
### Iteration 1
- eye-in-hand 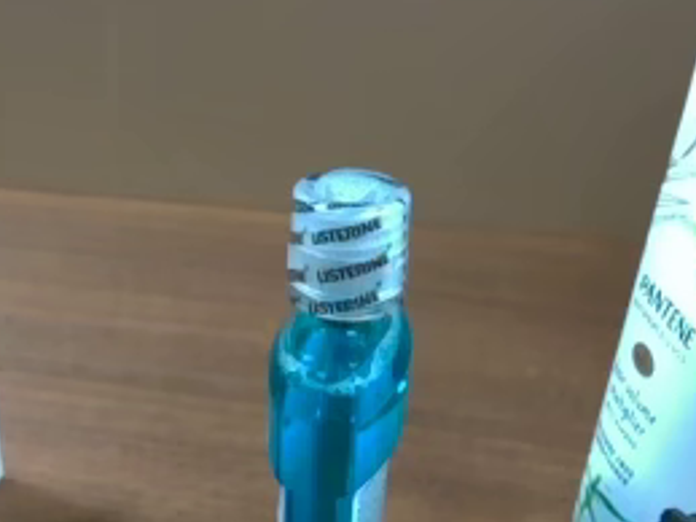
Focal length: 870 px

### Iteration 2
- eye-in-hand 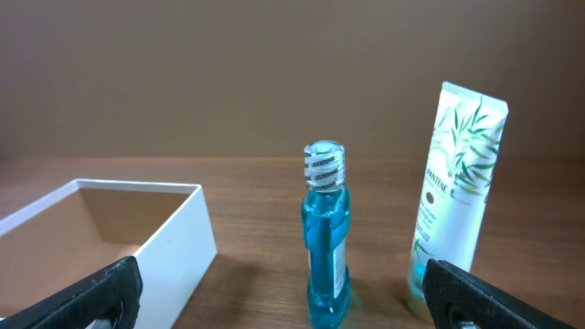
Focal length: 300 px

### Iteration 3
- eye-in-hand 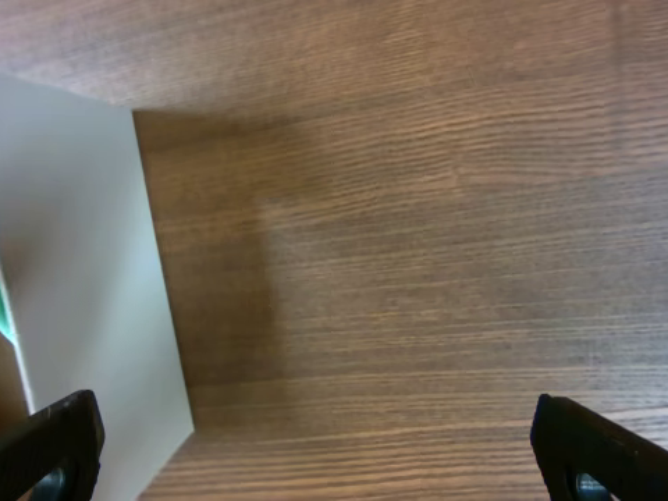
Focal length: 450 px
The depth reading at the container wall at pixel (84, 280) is 186mm.
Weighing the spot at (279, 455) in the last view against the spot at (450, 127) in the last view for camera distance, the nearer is the spot at (450, 127) in the last view.
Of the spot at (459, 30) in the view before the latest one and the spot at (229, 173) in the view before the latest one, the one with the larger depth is the spot at (229, 173) in the view before the latest one.
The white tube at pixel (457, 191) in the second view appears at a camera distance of 207mm.
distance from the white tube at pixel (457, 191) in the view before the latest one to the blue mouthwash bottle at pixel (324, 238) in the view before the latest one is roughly 100mm
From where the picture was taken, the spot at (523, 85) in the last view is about 210mm away.
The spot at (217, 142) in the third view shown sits 236mm from the camera.
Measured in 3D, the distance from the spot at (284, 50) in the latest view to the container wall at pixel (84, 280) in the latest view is 143mm.
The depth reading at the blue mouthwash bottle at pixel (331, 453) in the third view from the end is 226mm.
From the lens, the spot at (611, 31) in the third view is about 201mm away.
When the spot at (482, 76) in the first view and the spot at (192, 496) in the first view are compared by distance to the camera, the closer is the spot at (192, 496) in the first view.
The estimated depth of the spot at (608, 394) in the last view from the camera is 225mm.
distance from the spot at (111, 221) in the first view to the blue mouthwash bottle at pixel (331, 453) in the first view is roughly 416mm
